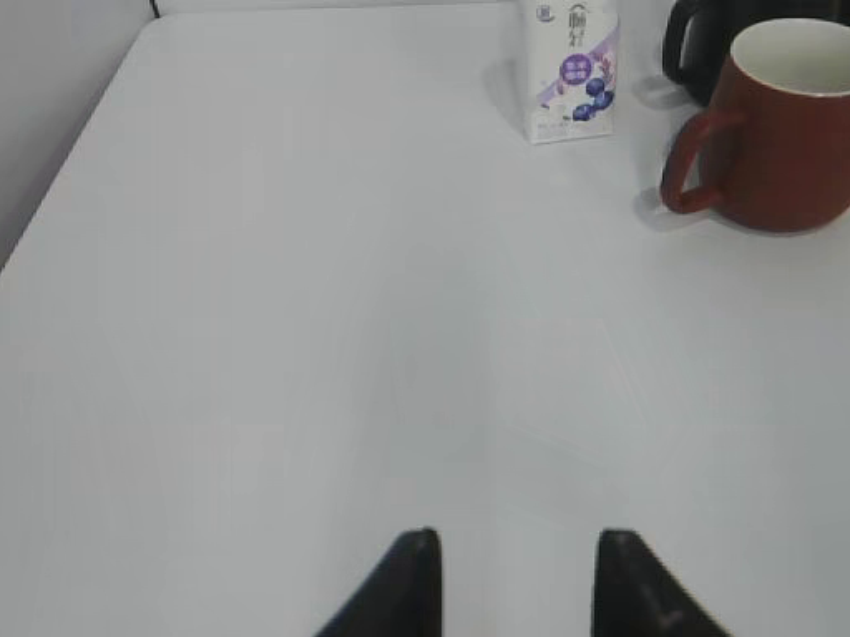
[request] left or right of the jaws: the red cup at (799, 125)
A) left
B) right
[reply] B)
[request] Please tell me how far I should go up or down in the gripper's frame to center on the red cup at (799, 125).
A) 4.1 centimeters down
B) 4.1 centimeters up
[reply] B)
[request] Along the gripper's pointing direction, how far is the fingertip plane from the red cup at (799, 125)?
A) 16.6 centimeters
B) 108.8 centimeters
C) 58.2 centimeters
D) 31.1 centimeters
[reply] D)
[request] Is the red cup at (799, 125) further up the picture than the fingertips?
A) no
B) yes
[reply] B)
